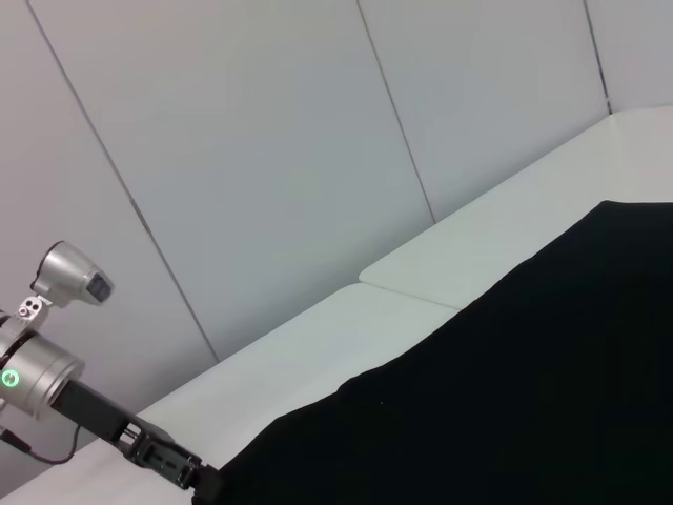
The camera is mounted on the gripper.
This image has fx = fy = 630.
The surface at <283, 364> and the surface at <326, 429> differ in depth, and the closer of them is the surface at <326, 429>.
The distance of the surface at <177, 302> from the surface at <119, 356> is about 9.8 cm.
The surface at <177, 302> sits 84.3 cm from the camera.
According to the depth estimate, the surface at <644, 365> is 49.0 cm from the camera.
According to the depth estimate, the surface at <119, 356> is 82.3 cm from the camera.
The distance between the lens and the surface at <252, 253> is 87.5 cm.
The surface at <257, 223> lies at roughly 87.1 cm from the camera.
